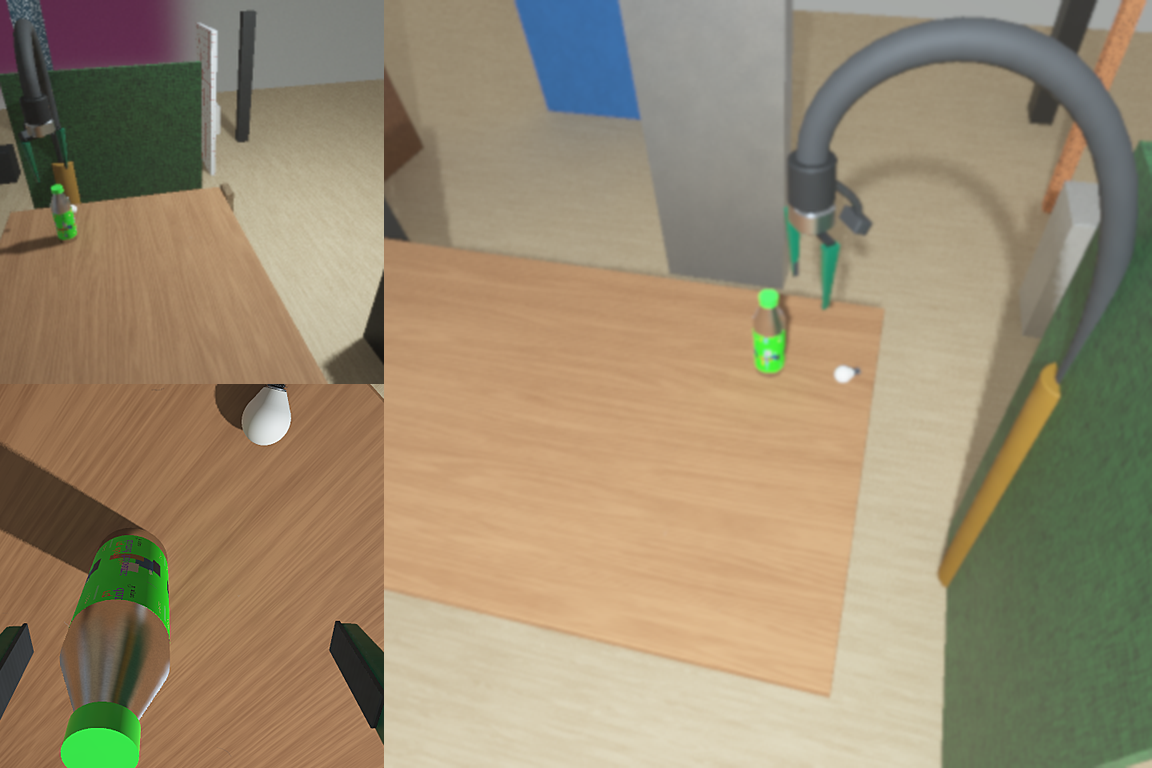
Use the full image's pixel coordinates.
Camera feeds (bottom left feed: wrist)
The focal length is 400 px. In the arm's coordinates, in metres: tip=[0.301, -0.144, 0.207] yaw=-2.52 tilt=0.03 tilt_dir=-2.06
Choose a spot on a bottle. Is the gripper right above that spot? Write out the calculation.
Bottle: pixel (116, 650)
Where the gripper would land: (170, 483)
Offset right in the image ≈ -0.026 m
Offset up in the image ≈ -0.039 m
Image right, in the arm's axes = (cos(yaw), sin(yaw)) = (cos(-2.52), sin(-2.52)) = (-0.813, -0.582)
Image up, in the arm's axes = (-sin(yaw), cos(yaw)) = (0.582, -0.813)
Move = offset right * image right + offset up * image up = -0.026 * (-0.813, -0.582) + (-0.039) * (0.582, -0.813) = (-0.002, 0.047) m
Goal = tip + move = (0.301, -0.144) + (-0.002, 0.047) = (0.299, -0.097) m
Distance to move = sqrt((-0.002)^2 + 0.047^2) = 0.047 m
Lined up (within 0.02 m)? 0.047 >= 0.02, so no
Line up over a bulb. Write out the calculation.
Bulb: pixel (267, 415)
Where the gripper would land: (170, 483)
Offset right in the image ≈ 0.058 m
Offset up in the image ≈ 0.045 m
Image right, in the arm's axes = (cos(yaw), sin(yaw)) = (cos(-2.52), sin(-2.52)) = (-0.813, -0.582)
Image up, in the arm's axes = (-sin(yaw), cos(yaw)) = (0.582, -0.813)
Move = offset right * image right + offset up * image up = 0.058 * (-0.813, -0.582) + 0.045 * (0.582, -0.813) = (-0.021, -0.070) m
Goal = tip + move = (0.301, -0.144) + (-0.021, -0.070) = (0.280, -0.214) m
Distance to move = sqrt((-0.021)^2 + (-0.070)^2) = 0.073 m
Already lined up (within 0.02 m)? 0.073 >= 0.02, so no
